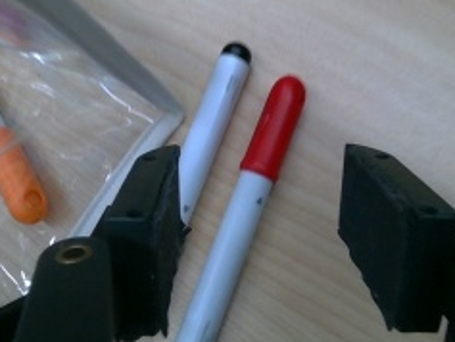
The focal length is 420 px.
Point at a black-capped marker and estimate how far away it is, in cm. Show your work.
Pixel: (214, 123)
Edge pixels: (191, 125), (221, 137)
Apparent size = sqrt((221 - 191)^2 + (137 - 125)^2) = 32 px
Actual size ≈ 1.4 cm
Depth = focal length * actual size / apparent size = 420 * 1.4 / 32 = 18.4 cm
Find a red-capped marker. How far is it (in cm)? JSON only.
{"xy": [242, 206], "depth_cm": 17.5}
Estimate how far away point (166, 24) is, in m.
0.212
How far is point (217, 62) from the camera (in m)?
0.190
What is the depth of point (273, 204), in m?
0.185
